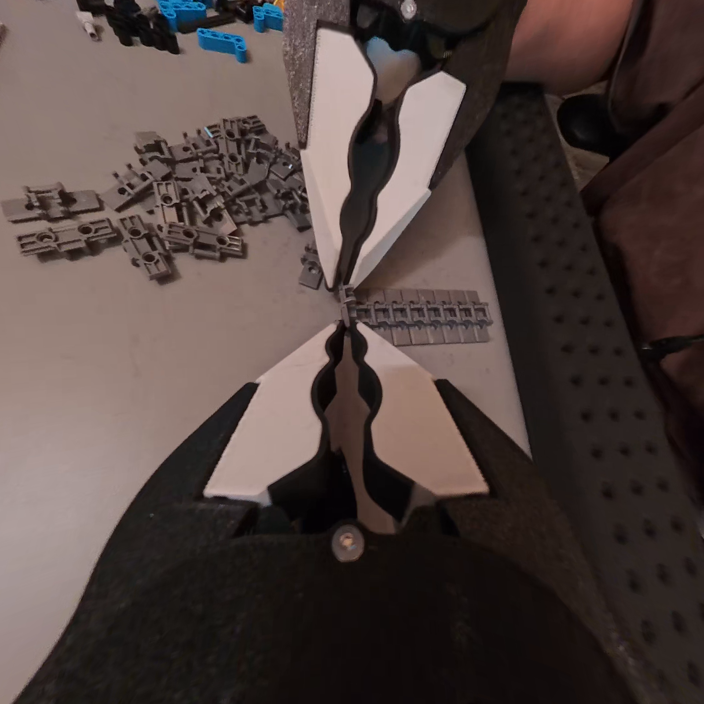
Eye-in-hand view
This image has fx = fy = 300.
Which is closer: the grey track strip seen at (422, 316), the tabletop seen at (114, 381)? -> The tabletop sits closer.
How far does the small grey link seen at (345, 304) lie from the point of view of this shot? No need to be exact. -> About 162 millimetres from the camera.
Which of the surface at (360, 313) and the surface at (189, 469) is at the front, depth-wise? -> Should be the surface at (189, 469).
distance from camera to the surface at (275, 80)? No need to be exact. -> I'd estimate 223 millimetres.
Of the surface at (398, 418) and the surface at (609, 500), which one is farther from the camera? -> The surface at (609, 500) is further.
For the surface at (250, 18) and the surface at (266, 378), how much farther from the camera is the first? No need to be exact. -> Depth difference is 138 millimetres.
